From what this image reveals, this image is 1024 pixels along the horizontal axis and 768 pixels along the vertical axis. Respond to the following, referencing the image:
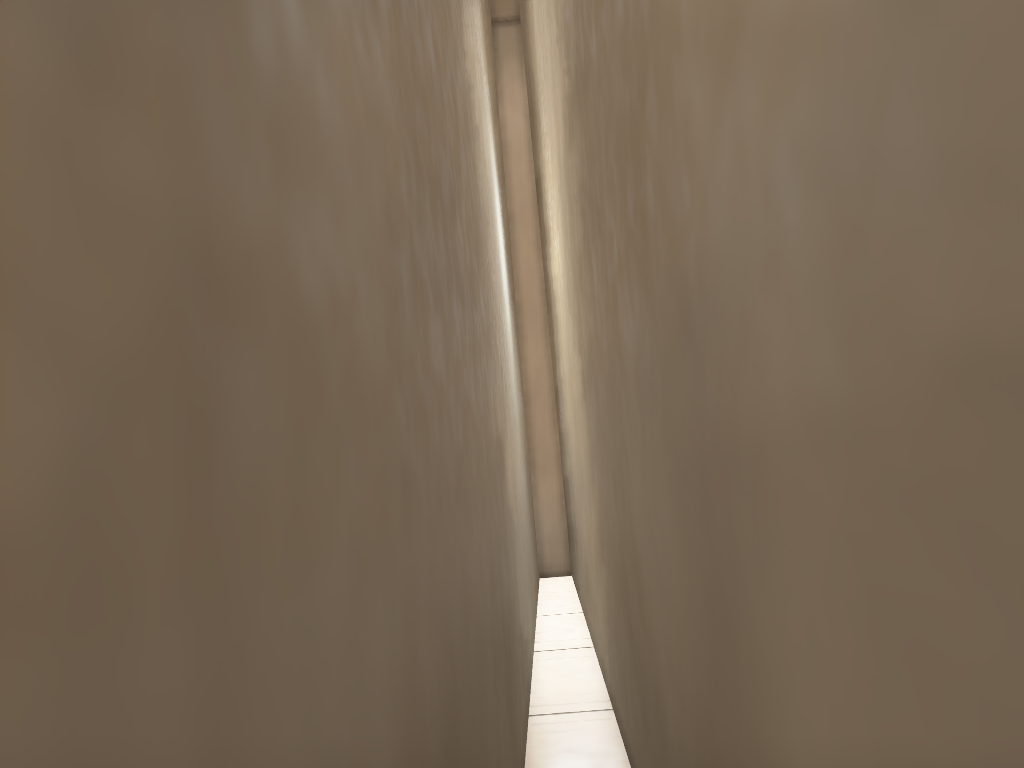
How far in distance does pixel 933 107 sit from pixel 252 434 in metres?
0.161

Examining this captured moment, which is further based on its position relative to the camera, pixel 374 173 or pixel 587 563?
pixel 587 563

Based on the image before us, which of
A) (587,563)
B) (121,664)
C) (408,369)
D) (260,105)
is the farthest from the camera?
(587,563)

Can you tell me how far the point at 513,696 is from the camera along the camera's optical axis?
107.6 centimetres

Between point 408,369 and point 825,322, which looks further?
point 408,369

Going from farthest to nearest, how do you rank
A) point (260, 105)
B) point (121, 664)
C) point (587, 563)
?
point (587, 563), point (260, 105), point (121, 664)

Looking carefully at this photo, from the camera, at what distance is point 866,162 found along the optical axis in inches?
7.77

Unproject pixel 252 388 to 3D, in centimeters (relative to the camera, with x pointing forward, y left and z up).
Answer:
(19.3, 6.1, -0.1)

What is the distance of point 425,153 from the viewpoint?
1.992ft

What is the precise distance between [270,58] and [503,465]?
115.2cm

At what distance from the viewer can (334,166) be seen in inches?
11.85

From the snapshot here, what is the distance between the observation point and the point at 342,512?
0.267 m

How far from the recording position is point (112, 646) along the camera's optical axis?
123mm

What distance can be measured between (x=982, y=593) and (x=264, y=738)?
15.3cm

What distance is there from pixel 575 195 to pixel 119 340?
1.151 m

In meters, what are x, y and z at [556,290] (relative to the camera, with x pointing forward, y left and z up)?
(2.446, -0.132, 0.278)

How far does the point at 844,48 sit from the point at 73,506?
0.197m

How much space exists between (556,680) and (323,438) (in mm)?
1597

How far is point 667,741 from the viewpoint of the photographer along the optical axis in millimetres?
698

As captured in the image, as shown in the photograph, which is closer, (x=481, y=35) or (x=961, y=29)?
(x=961, y=29)

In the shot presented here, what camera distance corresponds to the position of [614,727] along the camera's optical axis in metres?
1.349

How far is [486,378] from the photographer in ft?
3.633

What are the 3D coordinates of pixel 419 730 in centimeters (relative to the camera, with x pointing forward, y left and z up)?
(37.1, 4.2, -15.6)
